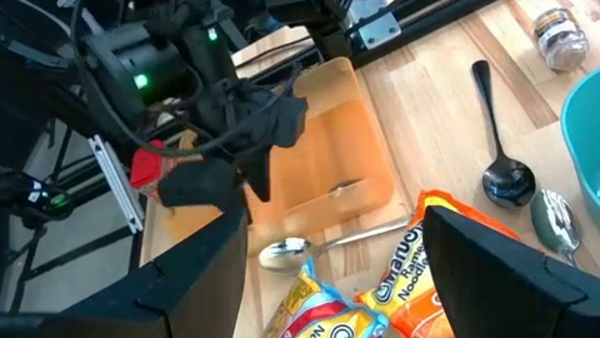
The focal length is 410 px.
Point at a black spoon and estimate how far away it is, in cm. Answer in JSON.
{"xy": [509, 179], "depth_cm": 37.0}
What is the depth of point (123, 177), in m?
0.61
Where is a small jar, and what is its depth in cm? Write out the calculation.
Position in the image: (561, 41)
Edge pixels: (544, 12), (576, 66)
Size in pixels = √((576 − 544)² + (66 − 12)²) = 63 px
Actual size ≈ 6.5 cm
Distance = focal length × actual size ÷ size in pixels = 410 × 6.5 ÷ 63 = 42.3 cm
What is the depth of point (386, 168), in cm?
45.8
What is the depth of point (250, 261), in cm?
47.9
